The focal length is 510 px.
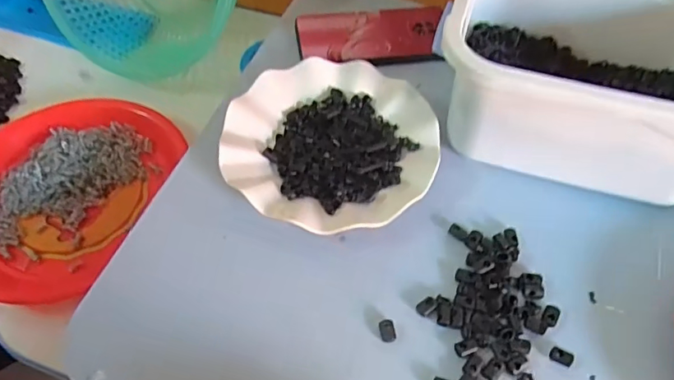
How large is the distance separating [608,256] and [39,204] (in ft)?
1.683

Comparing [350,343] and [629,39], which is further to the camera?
[629,39]

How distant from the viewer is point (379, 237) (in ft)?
1.349

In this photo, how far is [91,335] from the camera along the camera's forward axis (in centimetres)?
35.2

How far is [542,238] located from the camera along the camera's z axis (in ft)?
1.364

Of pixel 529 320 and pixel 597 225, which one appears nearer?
pixel 529 320

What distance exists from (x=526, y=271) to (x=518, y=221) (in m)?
0.044

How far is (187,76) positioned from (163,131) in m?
0.108

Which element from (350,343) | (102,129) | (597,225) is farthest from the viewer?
(102,129)

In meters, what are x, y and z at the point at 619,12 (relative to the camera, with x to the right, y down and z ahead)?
(0.259, -0.163, 0.469)

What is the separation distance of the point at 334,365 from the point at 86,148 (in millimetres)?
339

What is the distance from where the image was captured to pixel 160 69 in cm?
61.1

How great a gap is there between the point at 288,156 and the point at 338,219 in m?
0.074

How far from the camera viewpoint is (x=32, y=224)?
0.490 m

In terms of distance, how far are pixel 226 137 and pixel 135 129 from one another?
16.3 centimetres

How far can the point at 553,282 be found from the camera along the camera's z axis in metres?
0.399

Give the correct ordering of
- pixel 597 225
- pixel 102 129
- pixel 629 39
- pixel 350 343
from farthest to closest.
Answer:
pixel 102 129 → pixel 629 39 → pixel 597 225 → pixel 350 343

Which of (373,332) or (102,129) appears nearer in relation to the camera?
(373,332)

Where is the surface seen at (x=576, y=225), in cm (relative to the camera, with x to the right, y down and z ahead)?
(19.9, 3.0, 42.5)

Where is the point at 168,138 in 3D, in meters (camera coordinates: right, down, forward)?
(-0.176, -0.054, 0.535)

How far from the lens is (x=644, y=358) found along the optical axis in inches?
14.20

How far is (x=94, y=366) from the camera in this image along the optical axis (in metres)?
0.346

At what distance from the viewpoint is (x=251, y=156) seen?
0.436m
